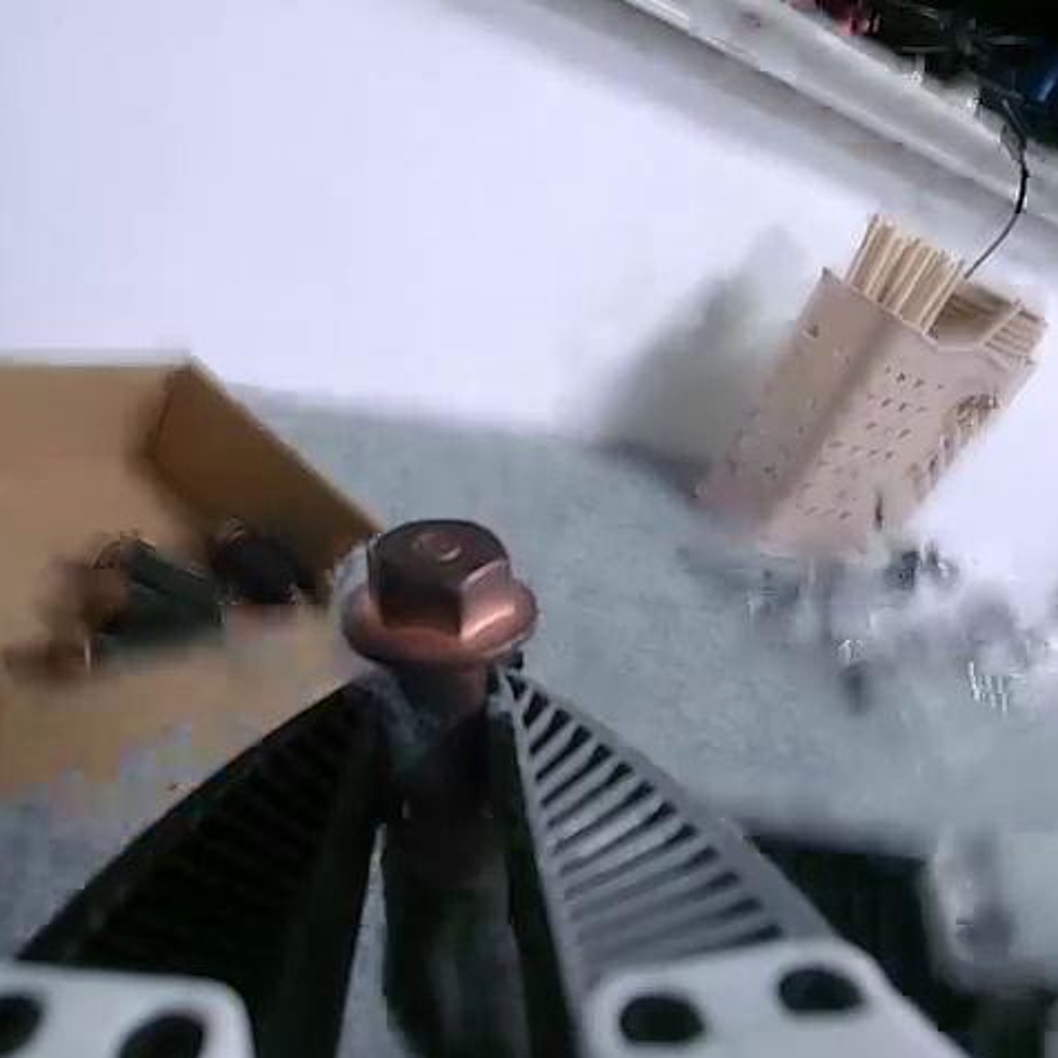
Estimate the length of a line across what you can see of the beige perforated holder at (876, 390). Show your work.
True span ≈ 12.3 cm
Edge pixels: (781, 359), (954, 459)
Span in pixels = √((954 − 781)² + (459 − 359)²) = 200 px
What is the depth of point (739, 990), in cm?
7.7
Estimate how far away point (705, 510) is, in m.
0.560
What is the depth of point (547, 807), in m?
0.101
